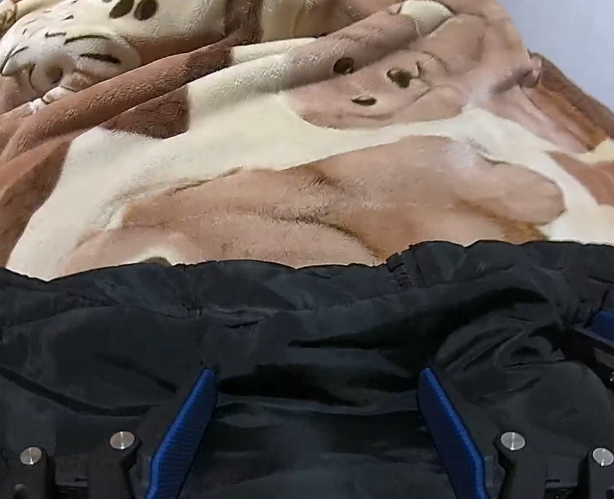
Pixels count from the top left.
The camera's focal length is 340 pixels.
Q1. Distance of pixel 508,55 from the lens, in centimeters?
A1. 42.7

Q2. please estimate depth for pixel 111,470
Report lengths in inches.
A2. 2.2

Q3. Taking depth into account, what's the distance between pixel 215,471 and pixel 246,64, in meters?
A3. 0.391

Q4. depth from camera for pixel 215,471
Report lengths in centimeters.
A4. 9.3

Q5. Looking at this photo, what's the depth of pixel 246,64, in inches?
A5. 14.0

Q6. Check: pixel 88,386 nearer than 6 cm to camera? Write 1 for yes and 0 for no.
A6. 0

